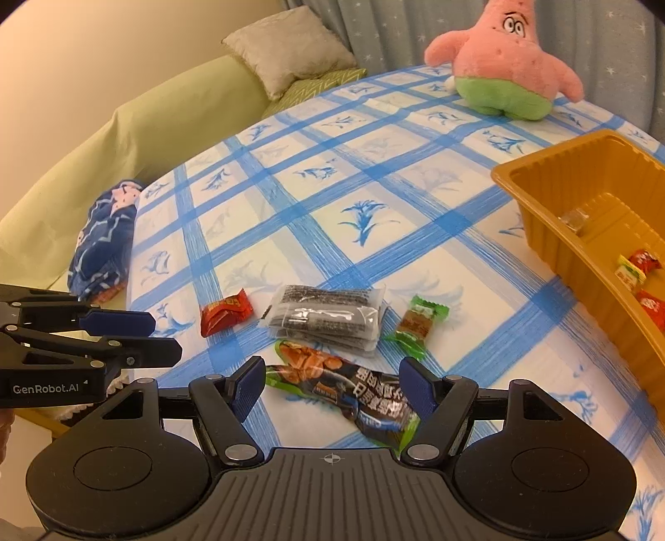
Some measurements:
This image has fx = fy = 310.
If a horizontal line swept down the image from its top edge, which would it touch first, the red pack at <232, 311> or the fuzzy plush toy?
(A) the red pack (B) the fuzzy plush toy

(B)

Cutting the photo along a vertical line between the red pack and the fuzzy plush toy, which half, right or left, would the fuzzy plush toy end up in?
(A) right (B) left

(A)

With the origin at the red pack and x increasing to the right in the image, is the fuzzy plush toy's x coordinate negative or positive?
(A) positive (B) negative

(A)

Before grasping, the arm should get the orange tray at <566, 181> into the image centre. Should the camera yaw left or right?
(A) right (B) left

(A)

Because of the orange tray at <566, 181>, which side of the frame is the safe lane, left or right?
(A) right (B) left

(B)

